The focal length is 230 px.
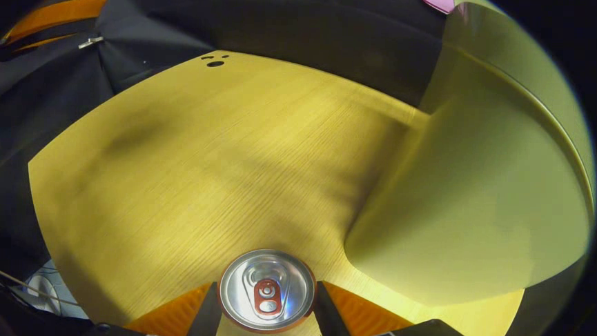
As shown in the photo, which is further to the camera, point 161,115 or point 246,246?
point 161,115

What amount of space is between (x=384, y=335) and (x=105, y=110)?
26.11 inches

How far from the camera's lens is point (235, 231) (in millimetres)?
224

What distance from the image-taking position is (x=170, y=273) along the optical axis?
0.177 meters

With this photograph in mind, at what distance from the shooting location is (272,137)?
13.51 inches

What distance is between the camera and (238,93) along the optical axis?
1.466ft

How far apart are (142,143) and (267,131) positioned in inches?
8.55

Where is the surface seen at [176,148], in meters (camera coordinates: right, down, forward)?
(-0.188, -0.039, 0.310)

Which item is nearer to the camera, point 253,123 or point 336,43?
point 253,123

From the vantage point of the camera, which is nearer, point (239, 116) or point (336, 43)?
point (239, 116)

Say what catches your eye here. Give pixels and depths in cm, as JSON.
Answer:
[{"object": "pop can", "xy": [266, 291], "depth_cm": 11.3}]

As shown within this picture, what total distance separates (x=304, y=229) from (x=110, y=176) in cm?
30.5

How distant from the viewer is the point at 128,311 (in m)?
0.133

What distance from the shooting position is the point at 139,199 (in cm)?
23.5

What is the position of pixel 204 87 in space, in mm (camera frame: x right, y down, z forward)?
(-211, -222, 463)

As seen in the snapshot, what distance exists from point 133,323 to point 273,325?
81 millimetres

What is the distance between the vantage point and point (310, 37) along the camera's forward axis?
0.476 meters

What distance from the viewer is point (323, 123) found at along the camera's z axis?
1.255ft
